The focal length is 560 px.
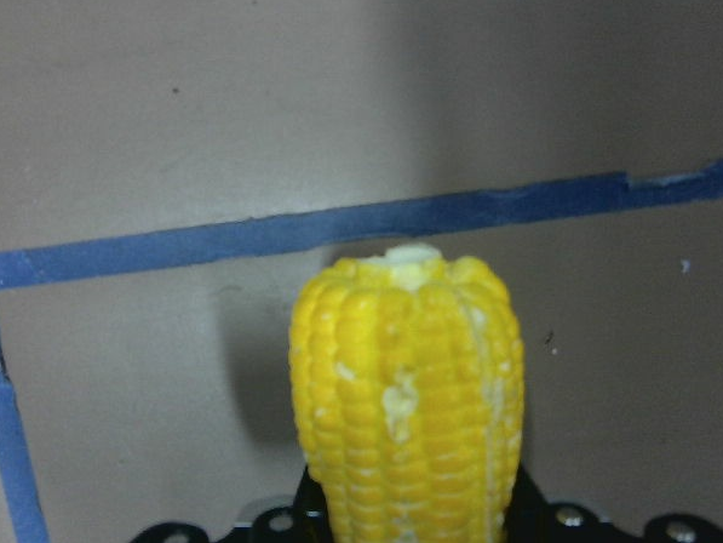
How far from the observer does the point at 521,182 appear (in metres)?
0.142

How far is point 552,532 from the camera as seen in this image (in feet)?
0.369

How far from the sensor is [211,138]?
5.58 inches

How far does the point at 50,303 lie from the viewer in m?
0.151

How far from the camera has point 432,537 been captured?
10.7 centimetres

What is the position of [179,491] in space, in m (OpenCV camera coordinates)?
(-0.052, 0.062, 0.160)

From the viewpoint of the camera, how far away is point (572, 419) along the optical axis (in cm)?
15.3

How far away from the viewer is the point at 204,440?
6.18 inches

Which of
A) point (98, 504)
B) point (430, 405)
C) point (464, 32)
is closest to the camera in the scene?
point (430, 405)

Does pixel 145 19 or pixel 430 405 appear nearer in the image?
pixel 430 405

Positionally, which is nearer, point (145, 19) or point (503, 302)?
point (503, 302)

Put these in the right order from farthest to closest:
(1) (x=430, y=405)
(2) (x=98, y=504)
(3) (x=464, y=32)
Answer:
(2) (x=98, y=504) → (3) (x=464, y=32) → (1) (x=430, y=405)

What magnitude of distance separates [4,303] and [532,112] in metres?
0.147

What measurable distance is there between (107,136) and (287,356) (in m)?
0.073

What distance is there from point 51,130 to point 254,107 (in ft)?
0.171

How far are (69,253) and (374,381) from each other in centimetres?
9.5

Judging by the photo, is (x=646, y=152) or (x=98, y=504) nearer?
(x=646, y=152)

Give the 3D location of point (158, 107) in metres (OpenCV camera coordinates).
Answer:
(-0.051, -0.041, 0.141)

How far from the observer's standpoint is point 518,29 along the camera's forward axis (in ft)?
0.444

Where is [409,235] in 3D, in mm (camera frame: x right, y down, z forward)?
(13, -9, 145)

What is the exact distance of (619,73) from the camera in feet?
0.448

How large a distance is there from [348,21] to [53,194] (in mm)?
87

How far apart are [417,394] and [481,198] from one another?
0.062m
